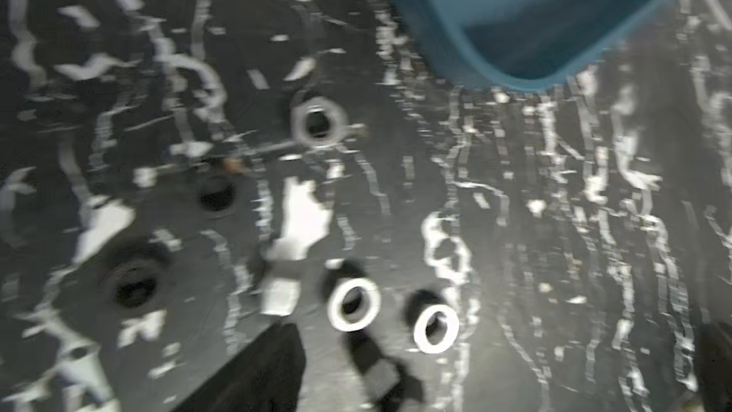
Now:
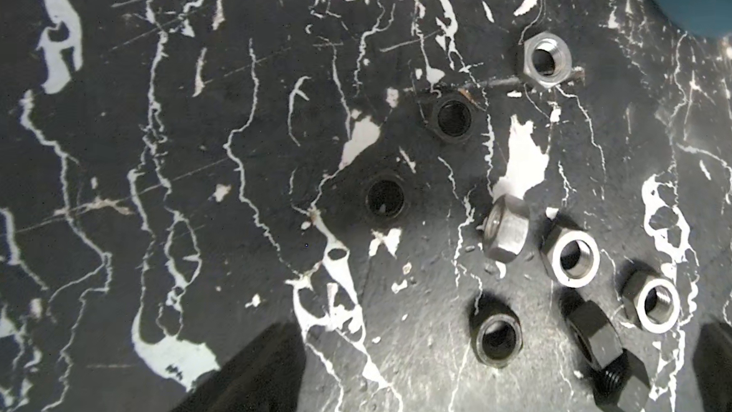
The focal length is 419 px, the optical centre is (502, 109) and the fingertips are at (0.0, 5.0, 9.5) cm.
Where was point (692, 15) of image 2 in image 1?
[453, 75]
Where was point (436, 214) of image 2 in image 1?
[205, 288]
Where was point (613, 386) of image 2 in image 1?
[395, 410]
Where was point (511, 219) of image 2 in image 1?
[277, 285]
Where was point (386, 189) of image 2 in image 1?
[136, 275]
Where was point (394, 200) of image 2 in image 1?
[148, 285]
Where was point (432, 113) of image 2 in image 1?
[193, 188]
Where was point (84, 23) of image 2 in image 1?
out of view
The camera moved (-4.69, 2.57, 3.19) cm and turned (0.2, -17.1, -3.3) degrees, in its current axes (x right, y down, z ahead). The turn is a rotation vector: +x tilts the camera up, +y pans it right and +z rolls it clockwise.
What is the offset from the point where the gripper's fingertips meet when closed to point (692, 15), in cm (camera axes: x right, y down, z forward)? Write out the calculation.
In image 1: (453, 75)
Lens distortion: small
Without the rotation = (453, 75) rotated by (-0.2, 17.1, 3.3) degrees = (581, 77)
Disparity in x = 581 − 692 = -111 px
Pixels from centre = 581 − 502 = 79 px
Depth = (focal length × move right − pixels from centre × move ahead) / disparity = (419 × (-4.69) − 79 × 3.19) / (-111) = (-1965.11 − 252.01) / (-111) = -2217.12 / (-111) = 20.0 cm
Right of the camera ≈ 9.1 cm
Down from the camera ≈ -4.2 cm
Offset = (right, down, depth) − fingertips = (9.1, -4.2, 20.0) − (0.0, 5.0, 9.5) = (9.1, -9.2, 10.5) cm
If I closed now, would that point be between the fingertips? no
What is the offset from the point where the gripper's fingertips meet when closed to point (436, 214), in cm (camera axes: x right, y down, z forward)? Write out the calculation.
In image 1: (205, 288)
Lens distortion: small
Without the rotation = (205, 288) rotated by (-0.2, 17.1, 3.3) degrees = (356, 252)
Disparity in x = 356 − 436 = -80 px
Pixels from centre = 356 − 502 = -146 px
Depth = (focal length × move right − pixels from centre × move ahead) / disparity = (419 × (-4.69) − (-146) × 3.19) / (-80) = (-1965.11 − (-465.74)) / (-80) = -1499.37 / (-80) = 18.7 cm
Right of the camera ≈ -3.0 cm
Down from the camera ≈ 4.4 cm
Offset = (right, down, depth) − fingertips = (-3.0, 4.4, 18.7) − (0.0, 5.0, 9.5) = (-3.0, -0.6, 9.2) cm
If I closed now, would that point be between the fingertips? no
